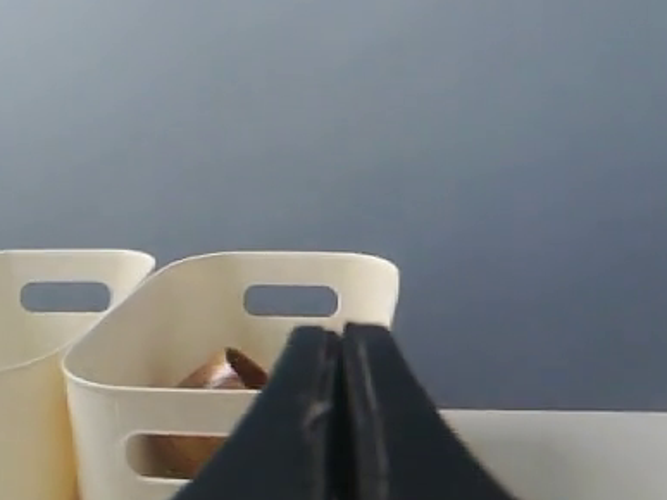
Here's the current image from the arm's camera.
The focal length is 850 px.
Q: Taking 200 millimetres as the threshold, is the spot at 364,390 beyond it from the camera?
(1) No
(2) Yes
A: (1) No
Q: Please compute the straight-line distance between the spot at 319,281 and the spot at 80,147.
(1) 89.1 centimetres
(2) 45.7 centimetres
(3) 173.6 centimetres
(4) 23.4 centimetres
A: (2) 45.7 centimetres
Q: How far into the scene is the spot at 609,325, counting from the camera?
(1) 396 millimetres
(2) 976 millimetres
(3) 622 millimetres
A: (2) 976 millimetres
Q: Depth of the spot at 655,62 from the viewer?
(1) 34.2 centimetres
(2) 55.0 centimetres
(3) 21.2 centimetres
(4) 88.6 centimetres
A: (4) 88.6 centimetres
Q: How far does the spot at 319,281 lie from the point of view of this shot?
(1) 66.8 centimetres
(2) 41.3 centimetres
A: (1) 66.8 centimetres
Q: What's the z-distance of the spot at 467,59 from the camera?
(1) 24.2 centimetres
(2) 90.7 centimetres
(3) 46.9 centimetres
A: (2) 90.7 centimetres
